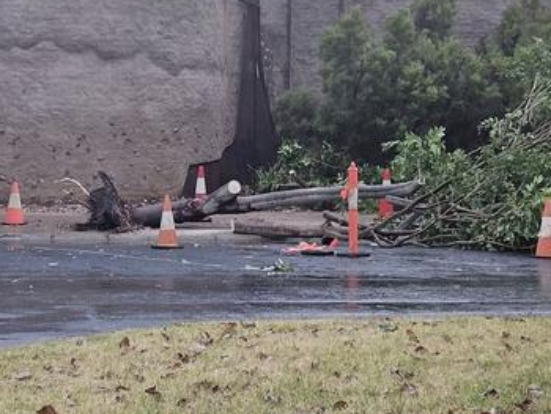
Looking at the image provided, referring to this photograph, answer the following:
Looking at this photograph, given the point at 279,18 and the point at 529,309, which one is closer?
the point at 529,309

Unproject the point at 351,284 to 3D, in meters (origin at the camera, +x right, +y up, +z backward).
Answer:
(0.79, -0.79, -12.00)

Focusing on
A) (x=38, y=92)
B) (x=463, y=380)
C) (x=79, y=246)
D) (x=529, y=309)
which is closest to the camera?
(x=463, y=380)

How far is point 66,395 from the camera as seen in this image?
6465 millimetres

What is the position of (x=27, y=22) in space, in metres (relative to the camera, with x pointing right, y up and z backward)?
(-4.69, 3.48, -21.84)

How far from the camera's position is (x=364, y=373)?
22.8 feet

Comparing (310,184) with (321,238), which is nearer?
(321,238)

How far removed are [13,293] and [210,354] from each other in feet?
13.8

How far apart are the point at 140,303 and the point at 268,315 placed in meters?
1.42

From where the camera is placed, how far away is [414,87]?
21676mm

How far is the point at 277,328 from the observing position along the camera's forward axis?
8.68 metres

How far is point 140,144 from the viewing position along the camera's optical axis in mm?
22271

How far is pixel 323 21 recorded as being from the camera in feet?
82.5

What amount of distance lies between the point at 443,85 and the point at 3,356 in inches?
610

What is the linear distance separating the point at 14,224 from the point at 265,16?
29.4 ft

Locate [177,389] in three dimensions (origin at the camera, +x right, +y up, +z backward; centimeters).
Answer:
(-56, -104, -659)

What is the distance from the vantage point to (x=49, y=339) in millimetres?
8690

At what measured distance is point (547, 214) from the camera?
47.8 ft

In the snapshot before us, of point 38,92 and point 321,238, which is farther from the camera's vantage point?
point 38,92

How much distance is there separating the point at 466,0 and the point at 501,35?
1.81m

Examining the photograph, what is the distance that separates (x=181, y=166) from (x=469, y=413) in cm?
1675

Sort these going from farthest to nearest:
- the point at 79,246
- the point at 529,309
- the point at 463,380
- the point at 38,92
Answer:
the point at 38,92 > the point at 79,246 > the point at 529,309 > the point at 463,380

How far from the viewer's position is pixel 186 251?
51.1 feet
